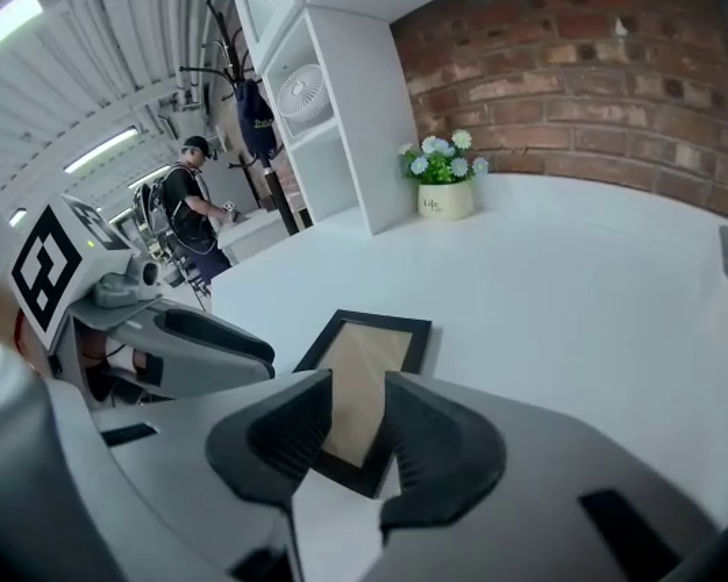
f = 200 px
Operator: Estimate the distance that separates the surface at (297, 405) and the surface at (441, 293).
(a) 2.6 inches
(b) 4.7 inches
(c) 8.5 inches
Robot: c
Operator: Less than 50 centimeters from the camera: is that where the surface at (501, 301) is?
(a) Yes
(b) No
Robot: a
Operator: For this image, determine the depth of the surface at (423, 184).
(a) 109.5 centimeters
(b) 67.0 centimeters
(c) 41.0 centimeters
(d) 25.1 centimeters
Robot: c
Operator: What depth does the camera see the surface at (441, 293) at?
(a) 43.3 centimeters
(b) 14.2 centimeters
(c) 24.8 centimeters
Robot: c
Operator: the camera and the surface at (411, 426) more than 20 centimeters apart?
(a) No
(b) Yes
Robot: a
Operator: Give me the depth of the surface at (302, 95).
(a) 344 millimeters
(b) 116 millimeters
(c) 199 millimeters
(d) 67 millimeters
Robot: a
